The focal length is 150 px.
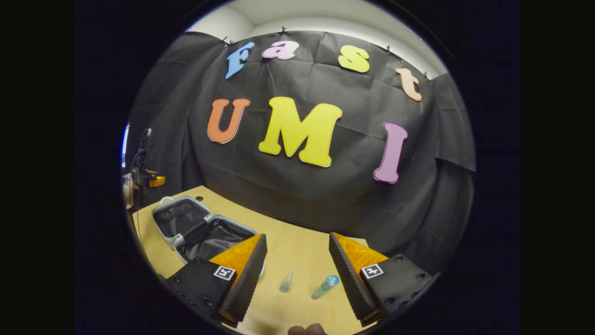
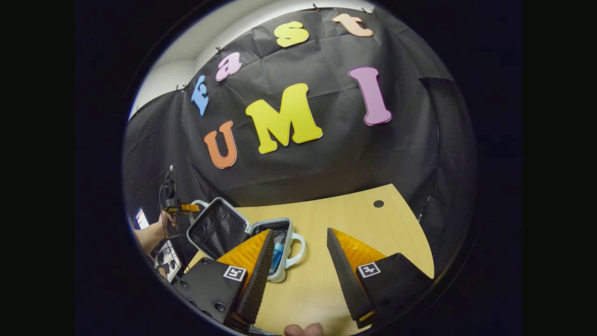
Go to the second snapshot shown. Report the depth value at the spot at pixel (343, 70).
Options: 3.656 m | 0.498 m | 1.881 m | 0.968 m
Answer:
0.498 m
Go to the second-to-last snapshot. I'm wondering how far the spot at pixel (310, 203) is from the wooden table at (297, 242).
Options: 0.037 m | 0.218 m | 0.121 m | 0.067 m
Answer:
0.218 m
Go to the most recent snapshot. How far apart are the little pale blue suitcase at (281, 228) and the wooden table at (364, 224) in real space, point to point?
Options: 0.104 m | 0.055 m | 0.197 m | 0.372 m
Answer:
0.372 m
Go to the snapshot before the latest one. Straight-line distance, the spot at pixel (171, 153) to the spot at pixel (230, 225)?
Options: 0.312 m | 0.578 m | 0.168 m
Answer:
0.578 m
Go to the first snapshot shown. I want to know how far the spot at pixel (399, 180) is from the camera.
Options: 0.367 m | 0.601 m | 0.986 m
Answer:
0.601 m
